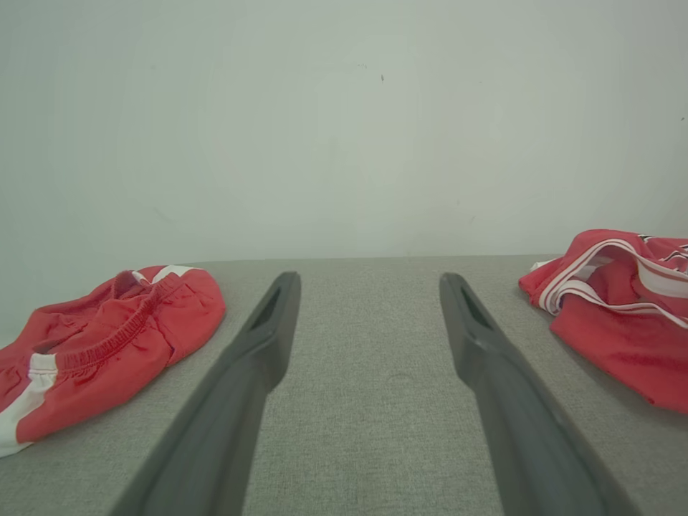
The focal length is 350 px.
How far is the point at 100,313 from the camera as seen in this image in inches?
13.08

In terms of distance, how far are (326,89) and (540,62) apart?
36.0 cm

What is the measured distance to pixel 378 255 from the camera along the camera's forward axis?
2.279ft

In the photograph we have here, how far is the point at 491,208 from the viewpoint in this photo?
66.2 cm

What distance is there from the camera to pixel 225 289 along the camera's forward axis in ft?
1.425

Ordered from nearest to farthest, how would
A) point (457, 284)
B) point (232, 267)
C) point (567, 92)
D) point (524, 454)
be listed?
point (524, 454)
point (457, 284)
point (232, 267)
point (567, 92)

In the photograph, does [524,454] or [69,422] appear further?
[69,422]

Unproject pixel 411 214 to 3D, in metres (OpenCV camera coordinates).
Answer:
(0.129, -0.083, 0.662)

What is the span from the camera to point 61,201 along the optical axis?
0.640 m

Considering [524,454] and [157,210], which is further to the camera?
[157,210]

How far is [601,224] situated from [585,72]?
0.981 ft

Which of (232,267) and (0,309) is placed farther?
(0,309)

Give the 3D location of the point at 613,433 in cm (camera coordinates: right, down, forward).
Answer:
(18.9, 12.4, 23.7)

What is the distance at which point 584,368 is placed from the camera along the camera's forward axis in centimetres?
28.9

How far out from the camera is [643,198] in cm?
66.3

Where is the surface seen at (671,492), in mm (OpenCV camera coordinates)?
(204, 147, 203)

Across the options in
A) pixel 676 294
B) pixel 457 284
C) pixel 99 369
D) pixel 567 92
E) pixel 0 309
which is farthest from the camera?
pixel 0 309

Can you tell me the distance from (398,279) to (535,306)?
156mm

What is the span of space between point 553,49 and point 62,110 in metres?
0.824

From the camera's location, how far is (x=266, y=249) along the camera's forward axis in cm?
68.6

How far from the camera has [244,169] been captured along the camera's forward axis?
0.620 meters

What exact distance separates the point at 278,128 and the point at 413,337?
0.432 meters

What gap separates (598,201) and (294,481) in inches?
28.94
